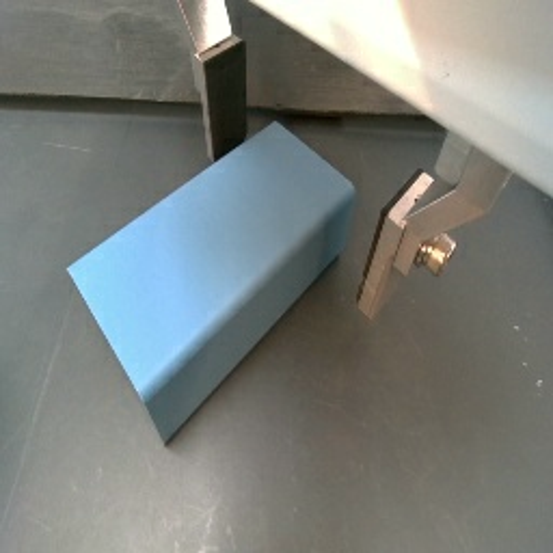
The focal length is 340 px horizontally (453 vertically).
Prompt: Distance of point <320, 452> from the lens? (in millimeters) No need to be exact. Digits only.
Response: 119

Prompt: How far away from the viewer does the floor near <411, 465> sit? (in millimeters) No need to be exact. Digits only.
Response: 118

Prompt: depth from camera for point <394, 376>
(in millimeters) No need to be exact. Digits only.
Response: 134

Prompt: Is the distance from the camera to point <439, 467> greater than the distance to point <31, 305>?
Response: no

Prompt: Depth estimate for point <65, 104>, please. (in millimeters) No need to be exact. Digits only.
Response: 213

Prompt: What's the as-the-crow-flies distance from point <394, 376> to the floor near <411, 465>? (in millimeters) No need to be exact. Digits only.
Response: 26

